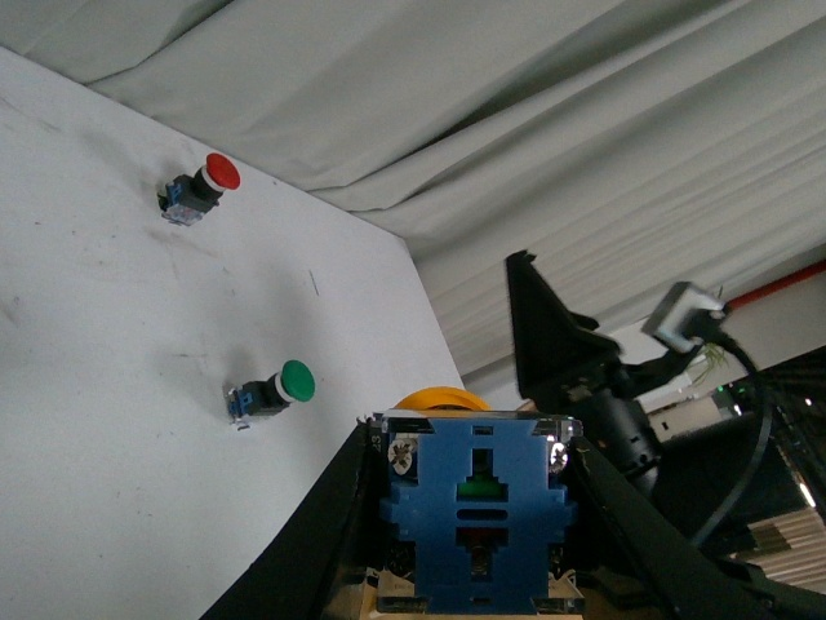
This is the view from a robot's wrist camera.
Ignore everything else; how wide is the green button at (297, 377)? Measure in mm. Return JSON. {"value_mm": 36}
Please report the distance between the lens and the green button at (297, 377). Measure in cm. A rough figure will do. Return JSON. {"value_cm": 44}
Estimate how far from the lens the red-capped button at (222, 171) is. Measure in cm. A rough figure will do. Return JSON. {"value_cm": 47}
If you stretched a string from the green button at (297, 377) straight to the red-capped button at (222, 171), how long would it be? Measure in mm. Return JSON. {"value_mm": 204}
